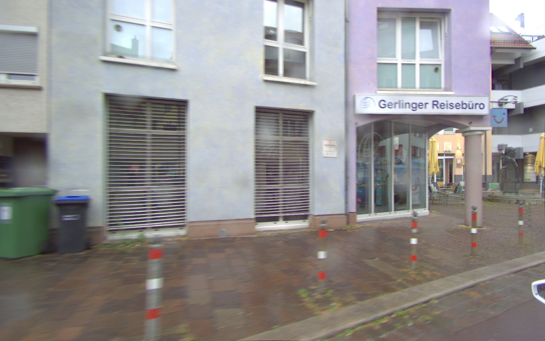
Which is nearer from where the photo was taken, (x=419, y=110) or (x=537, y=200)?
(x=419, y=110)

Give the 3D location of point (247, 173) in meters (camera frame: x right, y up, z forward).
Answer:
(-0.61, -0.02, 6.29)

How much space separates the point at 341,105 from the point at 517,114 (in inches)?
1032

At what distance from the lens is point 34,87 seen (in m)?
6.95

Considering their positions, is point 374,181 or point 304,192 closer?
point 304,192

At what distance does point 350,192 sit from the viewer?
7.48 metres

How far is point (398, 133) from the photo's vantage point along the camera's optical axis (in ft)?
36.9

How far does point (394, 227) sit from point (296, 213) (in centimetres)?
252

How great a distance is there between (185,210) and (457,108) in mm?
7320

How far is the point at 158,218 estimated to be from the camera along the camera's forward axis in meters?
5.82

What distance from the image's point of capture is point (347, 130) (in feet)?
24.5

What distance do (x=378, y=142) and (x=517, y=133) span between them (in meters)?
19.4

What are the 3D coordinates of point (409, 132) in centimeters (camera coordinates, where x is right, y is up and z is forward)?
(524, 151, 1087)

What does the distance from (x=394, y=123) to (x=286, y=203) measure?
5.37 metres

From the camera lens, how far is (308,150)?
7066 millimetres

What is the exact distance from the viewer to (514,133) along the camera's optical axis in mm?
23053

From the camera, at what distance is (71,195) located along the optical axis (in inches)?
188

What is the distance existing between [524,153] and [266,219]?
1090 inches

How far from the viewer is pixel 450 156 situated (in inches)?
881

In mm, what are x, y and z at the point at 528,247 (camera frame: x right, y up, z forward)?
(5179, -1459, 5710)

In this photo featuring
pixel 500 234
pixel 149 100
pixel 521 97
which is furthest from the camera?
pixel 521 97

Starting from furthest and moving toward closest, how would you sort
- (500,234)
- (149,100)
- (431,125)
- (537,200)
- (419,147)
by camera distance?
(537,200) → (419,147) → (431,125) → (500,234) → (149,100)
